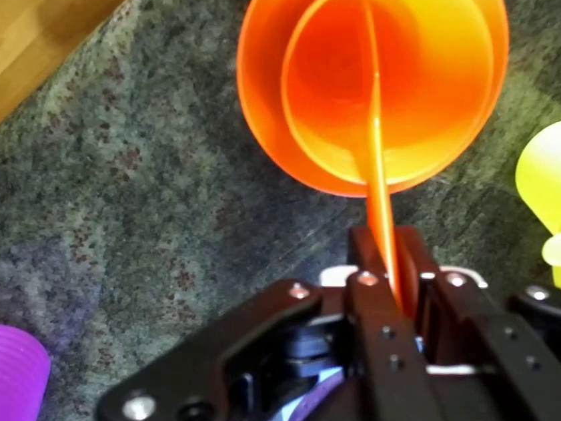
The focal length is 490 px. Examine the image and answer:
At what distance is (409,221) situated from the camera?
300mm

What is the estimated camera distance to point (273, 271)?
306 mm

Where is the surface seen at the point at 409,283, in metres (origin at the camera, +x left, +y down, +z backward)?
(-0.039, 0.022, -0.146)

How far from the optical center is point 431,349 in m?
0.130

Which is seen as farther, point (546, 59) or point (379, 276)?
point (546, 59)

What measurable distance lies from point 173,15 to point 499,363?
0.216 meters

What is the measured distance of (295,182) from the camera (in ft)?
0.927

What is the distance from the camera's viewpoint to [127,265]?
29.6cm

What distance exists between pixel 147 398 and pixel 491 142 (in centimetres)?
25.5

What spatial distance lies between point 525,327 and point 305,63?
18.1 centimetres

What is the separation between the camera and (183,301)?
0.310 m

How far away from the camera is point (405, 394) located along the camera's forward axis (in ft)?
0.255

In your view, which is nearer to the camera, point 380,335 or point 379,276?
point 380,335

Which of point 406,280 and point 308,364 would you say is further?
point 406,280

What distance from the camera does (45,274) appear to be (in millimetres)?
294

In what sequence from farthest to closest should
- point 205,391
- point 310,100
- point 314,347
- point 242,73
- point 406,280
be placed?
point 310,100
point 242,73
point 406,280
point 314,347
point 205,391

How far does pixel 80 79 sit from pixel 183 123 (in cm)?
5.4

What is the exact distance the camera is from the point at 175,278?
11.91 inches

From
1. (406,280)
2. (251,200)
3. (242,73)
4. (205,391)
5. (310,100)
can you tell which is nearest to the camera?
(205,391)

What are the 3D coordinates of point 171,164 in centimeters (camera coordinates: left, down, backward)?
(6.0, -2.5, -27.2)

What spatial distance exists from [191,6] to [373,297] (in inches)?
7.20

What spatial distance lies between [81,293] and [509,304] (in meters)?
0.255

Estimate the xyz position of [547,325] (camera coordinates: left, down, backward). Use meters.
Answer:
(-0.062, 0.027, -0.111)
